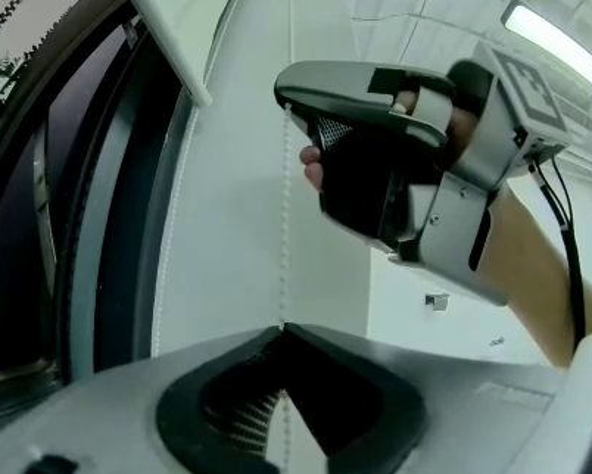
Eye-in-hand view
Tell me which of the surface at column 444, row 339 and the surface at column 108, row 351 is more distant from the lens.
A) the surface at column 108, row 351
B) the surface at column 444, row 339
B
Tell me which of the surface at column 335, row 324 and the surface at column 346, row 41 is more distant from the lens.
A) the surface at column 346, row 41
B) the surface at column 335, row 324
A
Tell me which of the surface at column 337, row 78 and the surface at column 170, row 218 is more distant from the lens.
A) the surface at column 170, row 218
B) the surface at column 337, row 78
A
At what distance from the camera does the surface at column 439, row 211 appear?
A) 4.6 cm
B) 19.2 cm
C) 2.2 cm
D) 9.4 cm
D
